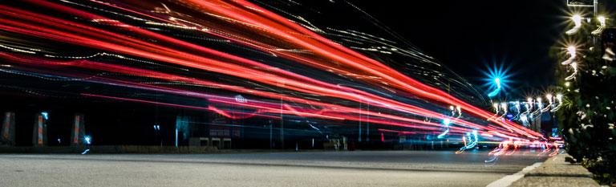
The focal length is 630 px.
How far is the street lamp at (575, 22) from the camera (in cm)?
984.4
